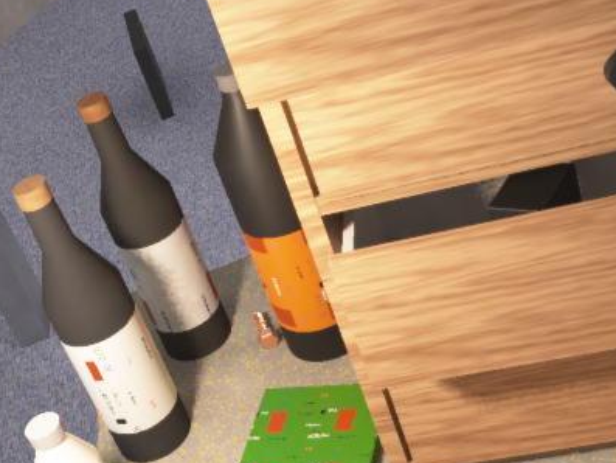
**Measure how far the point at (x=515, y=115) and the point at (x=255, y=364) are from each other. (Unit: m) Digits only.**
0.489

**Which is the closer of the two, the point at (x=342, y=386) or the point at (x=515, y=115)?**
point at (x=515, y=115)

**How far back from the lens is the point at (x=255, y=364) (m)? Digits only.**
1.148

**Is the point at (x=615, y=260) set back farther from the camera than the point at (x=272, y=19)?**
yep

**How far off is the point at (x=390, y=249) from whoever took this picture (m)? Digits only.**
0.762

